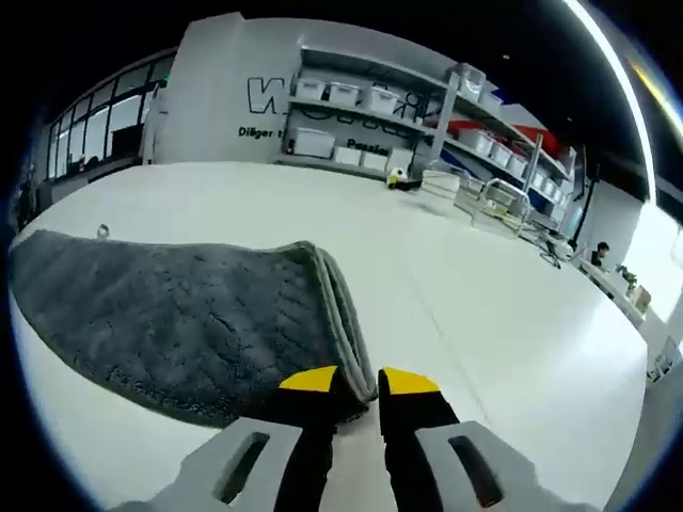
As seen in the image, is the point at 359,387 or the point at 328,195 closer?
the point at 359,387

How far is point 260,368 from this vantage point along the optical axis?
10.9 cm

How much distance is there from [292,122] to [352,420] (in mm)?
2719

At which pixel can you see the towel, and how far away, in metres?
(181,320), 0.115 metres

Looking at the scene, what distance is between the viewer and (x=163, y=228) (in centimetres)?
23.5

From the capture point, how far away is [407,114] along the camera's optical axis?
2.27 meters

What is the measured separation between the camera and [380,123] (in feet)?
7.47

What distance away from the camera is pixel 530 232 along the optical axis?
0.83 metres

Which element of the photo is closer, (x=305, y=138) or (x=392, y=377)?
(x=392, y=377)

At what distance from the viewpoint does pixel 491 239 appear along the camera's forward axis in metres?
0.58

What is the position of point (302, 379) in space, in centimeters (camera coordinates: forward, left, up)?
(8.8, 2.2, -5.0)

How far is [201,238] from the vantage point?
23.8cm

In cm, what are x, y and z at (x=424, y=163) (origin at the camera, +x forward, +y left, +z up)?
(226.8, -79.1, 114.9)

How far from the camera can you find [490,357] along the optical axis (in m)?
0.17

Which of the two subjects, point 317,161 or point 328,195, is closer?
point 328,195

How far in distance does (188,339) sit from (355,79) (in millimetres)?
2868

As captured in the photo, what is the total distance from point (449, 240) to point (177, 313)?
469 mm

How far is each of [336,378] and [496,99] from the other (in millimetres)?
3121
